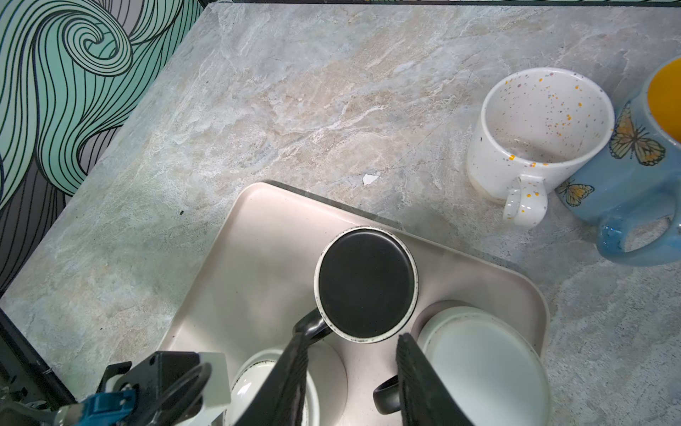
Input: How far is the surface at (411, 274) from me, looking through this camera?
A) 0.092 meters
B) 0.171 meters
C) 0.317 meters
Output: B
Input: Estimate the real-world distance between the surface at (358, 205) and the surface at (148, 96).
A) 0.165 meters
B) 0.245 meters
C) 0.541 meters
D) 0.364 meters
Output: C
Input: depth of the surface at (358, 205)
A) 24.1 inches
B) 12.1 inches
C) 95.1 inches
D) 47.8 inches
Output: B
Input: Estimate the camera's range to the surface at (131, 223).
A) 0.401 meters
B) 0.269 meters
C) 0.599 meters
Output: A
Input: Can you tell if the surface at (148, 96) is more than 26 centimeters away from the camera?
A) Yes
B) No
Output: A
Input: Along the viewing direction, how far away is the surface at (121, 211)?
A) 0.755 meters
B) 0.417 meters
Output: B
